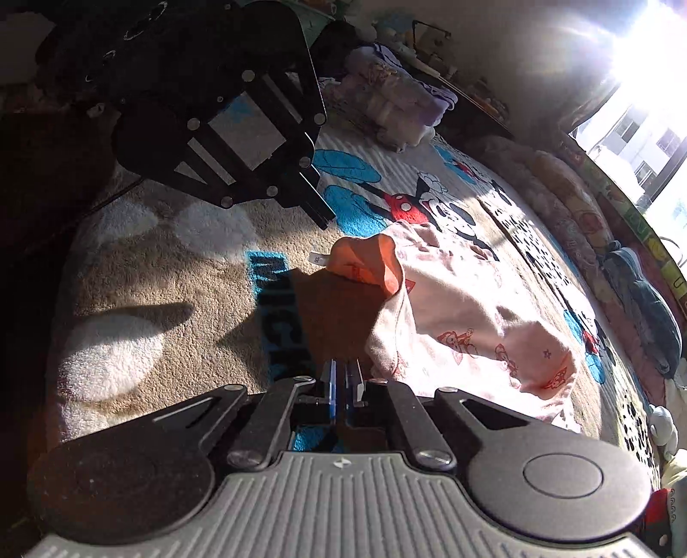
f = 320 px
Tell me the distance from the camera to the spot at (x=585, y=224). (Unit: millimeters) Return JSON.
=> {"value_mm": 1006}
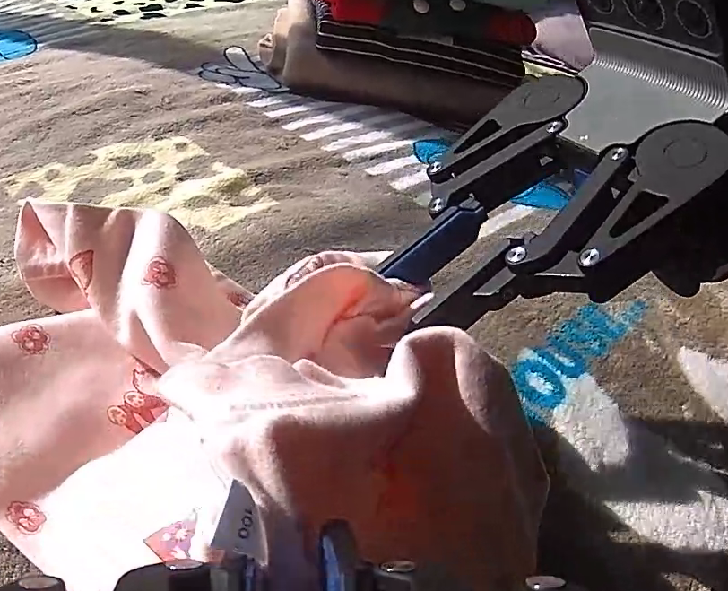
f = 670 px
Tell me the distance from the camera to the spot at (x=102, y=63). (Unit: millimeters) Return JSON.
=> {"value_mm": 555}
